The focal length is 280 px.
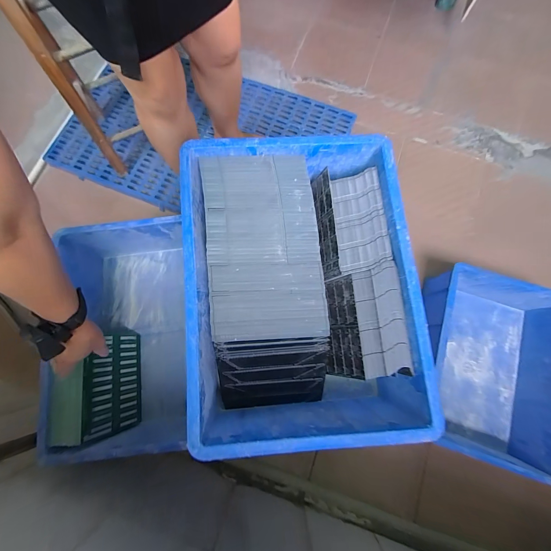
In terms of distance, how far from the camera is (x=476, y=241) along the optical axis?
104.3 centimetres

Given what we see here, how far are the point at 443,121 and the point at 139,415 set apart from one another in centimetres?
145.1

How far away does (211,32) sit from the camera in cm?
51.4

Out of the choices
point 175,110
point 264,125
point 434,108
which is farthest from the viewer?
point 434,108

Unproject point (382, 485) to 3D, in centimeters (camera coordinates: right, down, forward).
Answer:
(29.5, 58.3, 76.6)

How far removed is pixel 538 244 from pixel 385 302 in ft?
3.233

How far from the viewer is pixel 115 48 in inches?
16.41

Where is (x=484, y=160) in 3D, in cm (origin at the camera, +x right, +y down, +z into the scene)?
(79.6, -43.8, 105.3)

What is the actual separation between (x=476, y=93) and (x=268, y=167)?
1.261 m

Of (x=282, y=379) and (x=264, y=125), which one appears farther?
(x=264, y=125)

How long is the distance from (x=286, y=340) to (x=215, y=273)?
0.505 ft

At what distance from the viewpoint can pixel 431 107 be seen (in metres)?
1.126

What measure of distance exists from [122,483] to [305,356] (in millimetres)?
480

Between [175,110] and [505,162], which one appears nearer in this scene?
[175,110]

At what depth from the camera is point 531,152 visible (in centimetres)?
104.3

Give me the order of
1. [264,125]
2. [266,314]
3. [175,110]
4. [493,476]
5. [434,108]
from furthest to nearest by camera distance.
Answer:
[434,108], [264,125], [493,476], [175,110], [266,314]

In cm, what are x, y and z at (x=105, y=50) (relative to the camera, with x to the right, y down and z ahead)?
(-26.3, -34.7, 42.7)

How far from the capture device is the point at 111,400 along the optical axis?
60.2 centimetres

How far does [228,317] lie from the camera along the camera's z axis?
0.422m

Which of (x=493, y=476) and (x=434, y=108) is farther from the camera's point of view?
(x=434, y=108)

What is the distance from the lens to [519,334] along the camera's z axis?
0.860 m

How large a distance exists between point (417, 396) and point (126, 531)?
55.2 cm

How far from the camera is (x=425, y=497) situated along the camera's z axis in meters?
0.753
